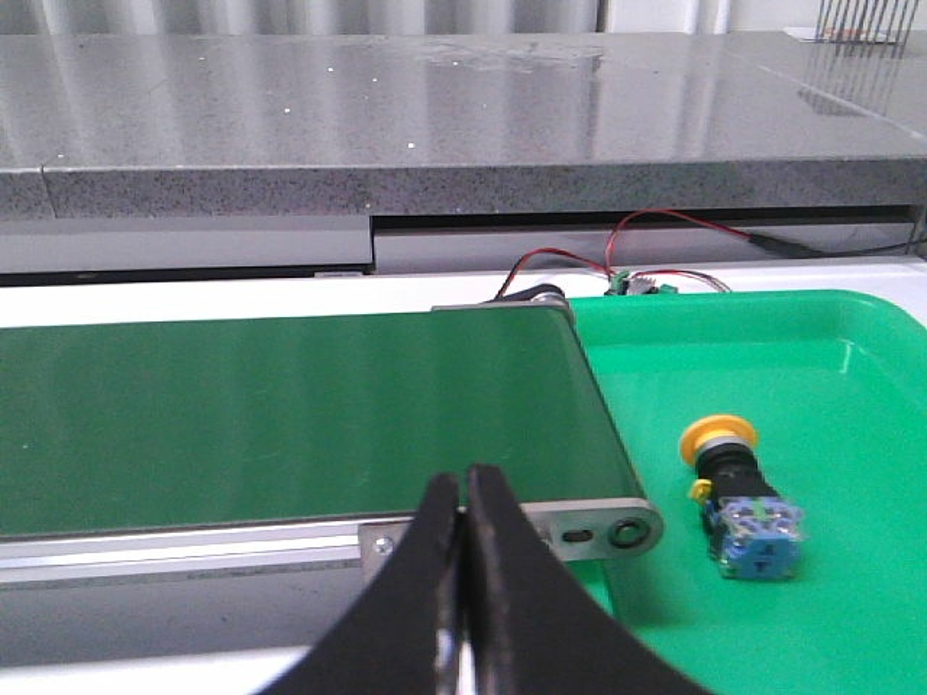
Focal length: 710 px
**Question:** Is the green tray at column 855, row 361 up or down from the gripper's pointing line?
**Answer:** Down

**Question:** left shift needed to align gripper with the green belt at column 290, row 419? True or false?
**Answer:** True

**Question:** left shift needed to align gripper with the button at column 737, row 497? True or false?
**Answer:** False

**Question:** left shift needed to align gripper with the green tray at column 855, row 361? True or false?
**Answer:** False

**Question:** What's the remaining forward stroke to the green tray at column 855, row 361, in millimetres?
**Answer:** 312mm

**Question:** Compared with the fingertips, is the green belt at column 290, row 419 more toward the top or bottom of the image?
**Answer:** Top

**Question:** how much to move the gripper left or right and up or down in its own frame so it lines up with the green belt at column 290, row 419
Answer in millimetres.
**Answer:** Left by 76mm, down by 74mm

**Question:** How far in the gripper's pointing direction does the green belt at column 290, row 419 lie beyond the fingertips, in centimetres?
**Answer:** 18.0cm

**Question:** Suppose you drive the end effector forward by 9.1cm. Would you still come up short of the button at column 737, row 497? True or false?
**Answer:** True

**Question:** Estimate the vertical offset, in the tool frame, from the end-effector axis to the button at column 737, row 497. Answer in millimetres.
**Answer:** Down by 109mm

